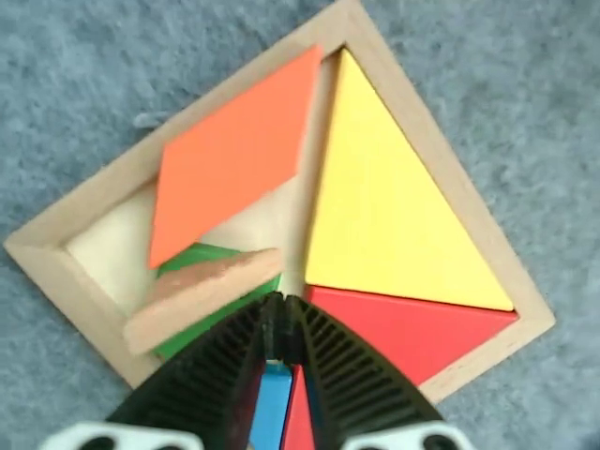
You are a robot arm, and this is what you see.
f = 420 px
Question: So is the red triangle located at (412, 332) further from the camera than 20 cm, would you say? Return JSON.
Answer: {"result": false}

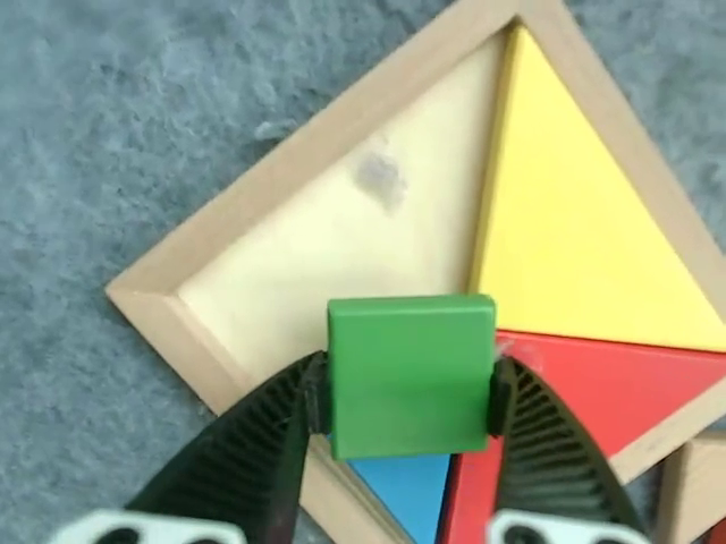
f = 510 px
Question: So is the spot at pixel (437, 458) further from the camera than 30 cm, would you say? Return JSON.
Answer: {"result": false}

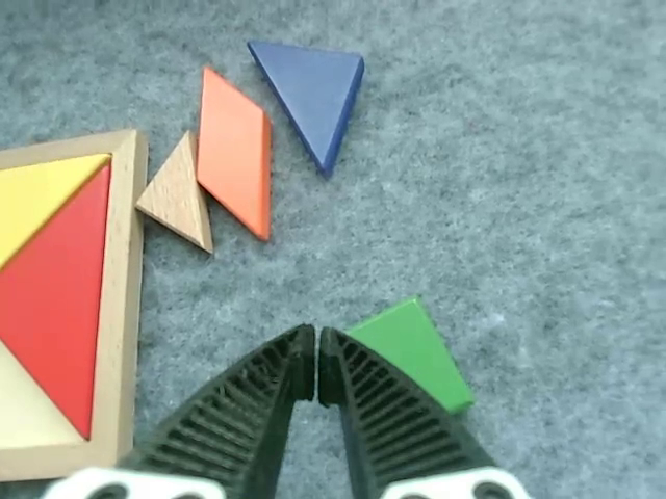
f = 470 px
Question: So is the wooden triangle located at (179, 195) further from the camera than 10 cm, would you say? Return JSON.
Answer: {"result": true}

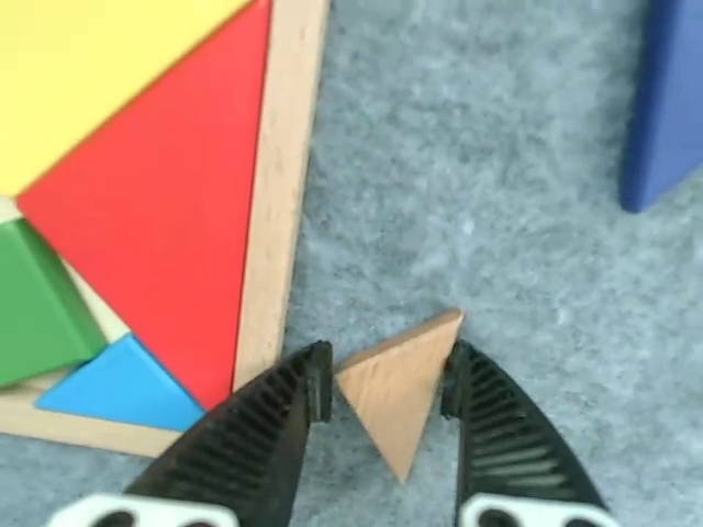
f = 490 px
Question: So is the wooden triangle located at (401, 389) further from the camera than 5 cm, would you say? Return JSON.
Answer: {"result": true}

